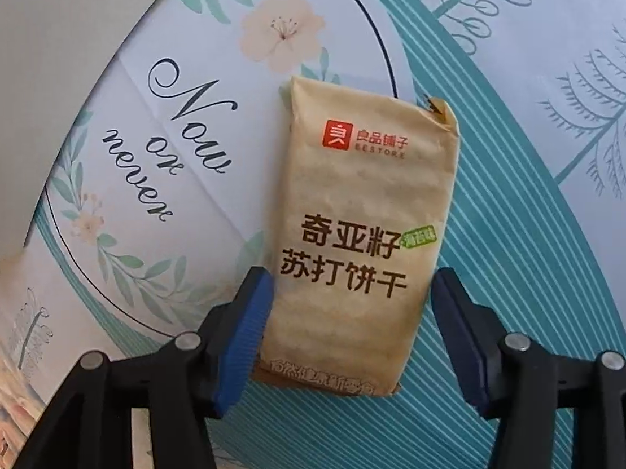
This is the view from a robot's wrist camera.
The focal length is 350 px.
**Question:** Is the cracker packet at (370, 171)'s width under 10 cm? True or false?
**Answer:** true

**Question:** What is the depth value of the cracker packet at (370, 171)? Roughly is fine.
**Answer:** Approximately 11 cm.

